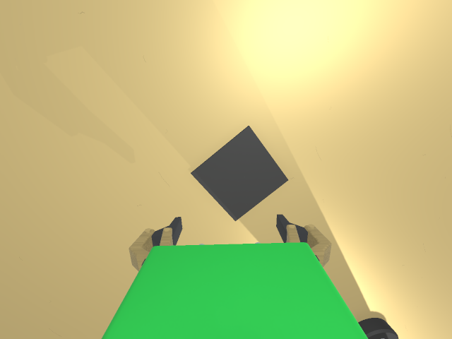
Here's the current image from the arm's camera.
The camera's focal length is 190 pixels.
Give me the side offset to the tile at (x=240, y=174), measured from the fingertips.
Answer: Right: 1.3 centimeters.
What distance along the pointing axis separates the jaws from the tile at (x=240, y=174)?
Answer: 4.3 centimeters.
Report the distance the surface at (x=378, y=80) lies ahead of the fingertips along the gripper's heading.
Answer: 6.5 centimeters.
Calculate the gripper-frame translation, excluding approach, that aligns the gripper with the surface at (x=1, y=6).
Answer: Left: 17.1 centimeters and up: 17.2 centimeters.
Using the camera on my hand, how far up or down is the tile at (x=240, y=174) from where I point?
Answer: Up: 3.2 centimeters.
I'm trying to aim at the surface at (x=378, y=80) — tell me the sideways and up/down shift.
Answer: Right: 15.8 centimeters and up: 12.7 centimeters.
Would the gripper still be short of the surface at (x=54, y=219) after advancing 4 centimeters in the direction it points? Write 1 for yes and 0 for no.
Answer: 0
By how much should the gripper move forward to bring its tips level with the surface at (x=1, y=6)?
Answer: 2.0 centimeters.
